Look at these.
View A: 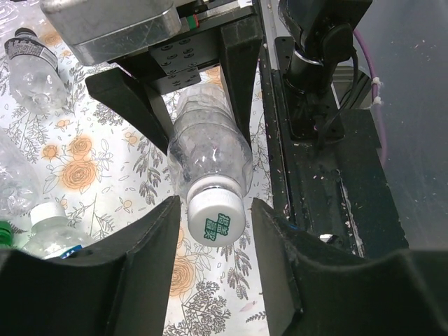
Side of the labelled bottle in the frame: left.
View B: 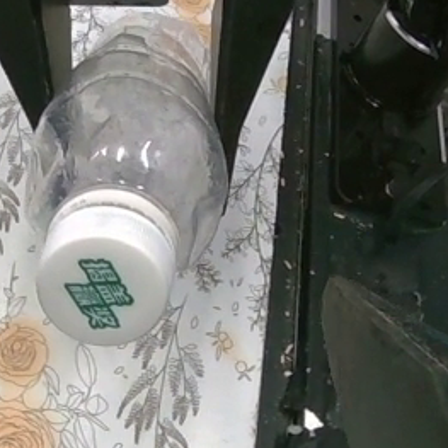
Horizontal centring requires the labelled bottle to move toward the right.
